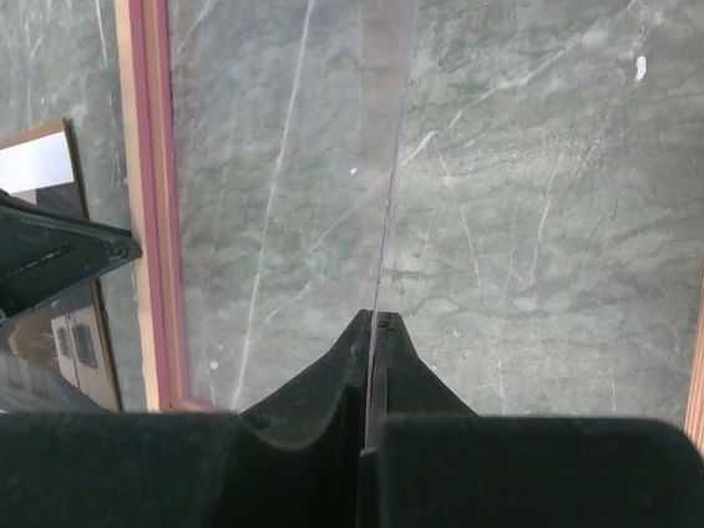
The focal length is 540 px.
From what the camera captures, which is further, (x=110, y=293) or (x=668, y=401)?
(x=110, y=293)

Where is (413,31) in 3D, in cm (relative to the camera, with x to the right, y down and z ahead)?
(2.6, -9.8, 22.5)

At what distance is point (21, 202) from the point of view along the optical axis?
34.2 cm

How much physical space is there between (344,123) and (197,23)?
12.3cm

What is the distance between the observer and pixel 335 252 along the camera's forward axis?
27.4 cm

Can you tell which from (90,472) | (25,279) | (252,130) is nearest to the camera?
(90,472)

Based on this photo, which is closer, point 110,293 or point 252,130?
point 252,130

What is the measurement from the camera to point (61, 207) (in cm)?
44.6

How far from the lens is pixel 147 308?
0.359m

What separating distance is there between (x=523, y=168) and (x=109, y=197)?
0.314m

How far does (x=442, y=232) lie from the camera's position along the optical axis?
9.15 inches

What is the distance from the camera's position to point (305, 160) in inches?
10.86

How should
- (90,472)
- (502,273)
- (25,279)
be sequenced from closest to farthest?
(90,472) → (502,273) → (25,279)

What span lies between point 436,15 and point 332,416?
0.191 meters

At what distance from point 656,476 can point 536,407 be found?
0.202 metres

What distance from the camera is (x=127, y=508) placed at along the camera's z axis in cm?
3.1

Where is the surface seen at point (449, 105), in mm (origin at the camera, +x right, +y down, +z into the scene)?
(40, -66, 220)

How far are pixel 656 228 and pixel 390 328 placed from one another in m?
0.111

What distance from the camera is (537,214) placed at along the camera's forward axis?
0.670ft

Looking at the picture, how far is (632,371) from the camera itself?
0.626ft

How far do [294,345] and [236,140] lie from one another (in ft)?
0.390

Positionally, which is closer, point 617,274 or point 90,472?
point 90,472

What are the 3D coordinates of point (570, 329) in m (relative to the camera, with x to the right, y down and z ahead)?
(0.085, 0.025, 0.203)
